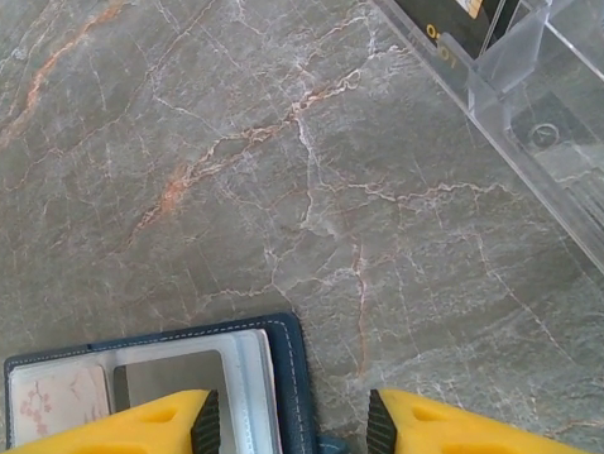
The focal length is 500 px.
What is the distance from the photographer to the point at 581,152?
0.134 meters

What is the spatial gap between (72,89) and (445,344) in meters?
0.204

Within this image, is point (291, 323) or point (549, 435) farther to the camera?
point (291, 323)

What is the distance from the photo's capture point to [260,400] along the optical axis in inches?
6.39

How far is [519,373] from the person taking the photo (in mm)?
137

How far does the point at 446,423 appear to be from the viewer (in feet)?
0.248

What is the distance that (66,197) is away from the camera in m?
0.230

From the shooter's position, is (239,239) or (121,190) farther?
(121,190)

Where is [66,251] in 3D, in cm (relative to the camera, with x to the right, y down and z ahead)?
(-11.0, 1.1, 22.6)

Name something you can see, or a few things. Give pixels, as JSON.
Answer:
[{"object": "clear tray", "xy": [590, 142]}]

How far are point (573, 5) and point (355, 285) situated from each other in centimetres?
10.2

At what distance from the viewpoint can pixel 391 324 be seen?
155 millimetres

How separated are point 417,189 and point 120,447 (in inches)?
4.48

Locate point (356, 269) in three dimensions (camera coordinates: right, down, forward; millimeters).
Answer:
(18, 14, 162)

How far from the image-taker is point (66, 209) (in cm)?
22.9

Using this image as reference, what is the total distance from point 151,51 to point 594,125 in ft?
0.565

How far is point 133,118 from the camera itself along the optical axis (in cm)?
21.4

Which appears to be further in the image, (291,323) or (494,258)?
(291,323)
